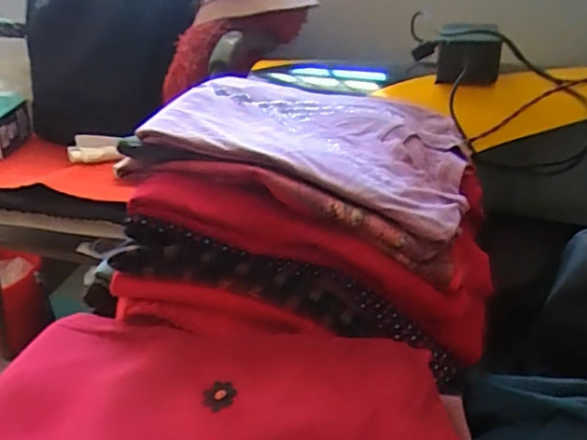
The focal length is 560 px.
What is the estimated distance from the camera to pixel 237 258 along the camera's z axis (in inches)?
16.77

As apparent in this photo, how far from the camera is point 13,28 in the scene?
44.37 inches

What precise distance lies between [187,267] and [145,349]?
68 millimetres

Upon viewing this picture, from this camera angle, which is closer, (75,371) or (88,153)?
(75,371)

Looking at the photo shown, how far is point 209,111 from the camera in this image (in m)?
0.526

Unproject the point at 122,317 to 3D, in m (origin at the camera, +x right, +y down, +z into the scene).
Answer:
(-0.135, 0.077, 0.441)

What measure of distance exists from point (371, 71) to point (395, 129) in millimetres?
323

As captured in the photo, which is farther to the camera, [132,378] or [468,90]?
[468,90]

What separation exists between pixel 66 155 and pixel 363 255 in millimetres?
757

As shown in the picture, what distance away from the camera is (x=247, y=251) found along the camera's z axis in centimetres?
42.5

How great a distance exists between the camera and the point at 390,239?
0.427m

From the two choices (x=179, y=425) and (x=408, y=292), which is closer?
(x=179, y=425)

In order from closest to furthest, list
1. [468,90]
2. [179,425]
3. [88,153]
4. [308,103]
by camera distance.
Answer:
[179,425], [308,103], [468,90], [88,153]

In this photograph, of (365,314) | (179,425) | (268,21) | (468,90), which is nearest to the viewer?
(179,425)

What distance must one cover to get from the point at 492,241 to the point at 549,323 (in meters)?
0.131

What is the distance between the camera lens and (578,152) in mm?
678

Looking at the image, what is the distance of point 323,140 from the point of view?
0.532 metres

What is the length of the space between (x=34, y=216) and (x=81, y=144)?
7.39 inches

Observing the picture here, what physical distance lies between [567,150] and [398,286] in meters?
0.390

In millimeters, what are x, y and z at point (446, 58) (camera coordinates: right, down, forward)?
(208, -220, 757)

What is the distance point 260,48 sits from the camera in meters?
1.008

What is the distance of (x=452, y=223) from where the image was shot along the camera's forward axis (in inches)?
17.61

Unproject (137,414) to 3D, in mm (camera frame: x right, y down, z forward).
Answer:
(-100, 125, 358)
